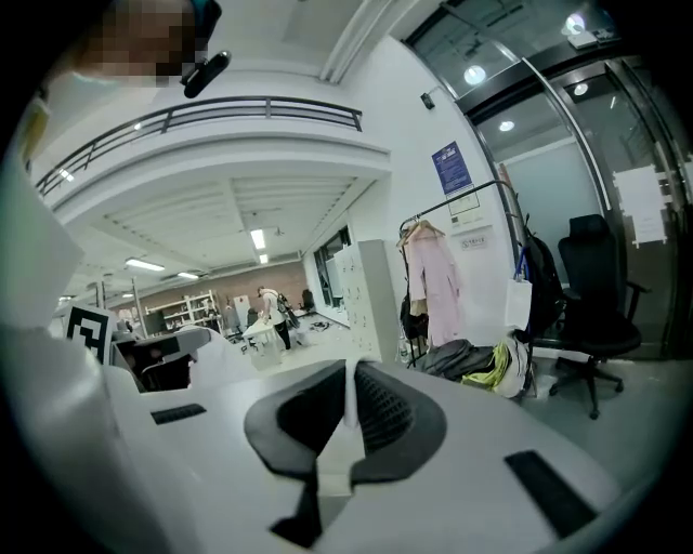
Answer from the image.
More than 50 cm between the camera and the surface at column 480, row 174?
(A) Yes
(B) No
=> (A) Yes
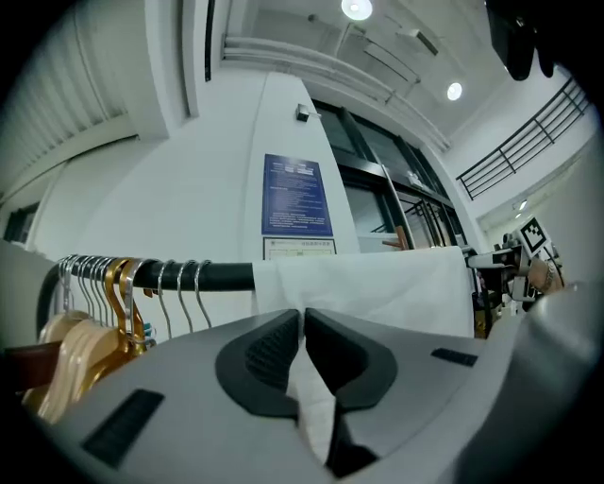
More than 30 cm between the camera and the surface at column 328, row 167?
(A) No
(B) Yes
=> (B) Yes
